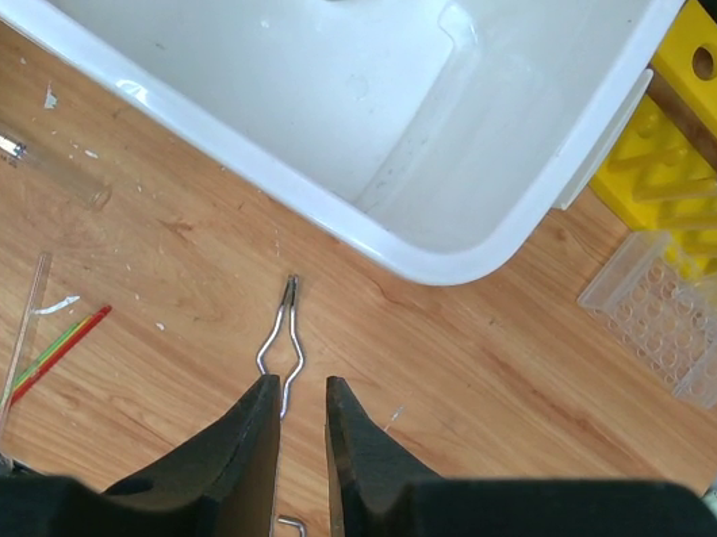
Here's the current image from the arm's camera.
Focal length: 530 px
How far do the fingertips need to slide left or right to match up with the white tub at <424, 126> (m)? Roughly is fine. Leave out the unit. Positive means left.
-0.08
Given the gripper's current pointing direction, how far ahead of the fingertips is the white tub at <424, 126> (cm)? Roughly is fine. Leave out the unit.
28
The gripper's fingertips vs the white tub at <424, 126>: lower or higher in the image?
lower
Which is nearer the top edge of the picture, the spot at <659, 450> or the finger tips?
the finger tips
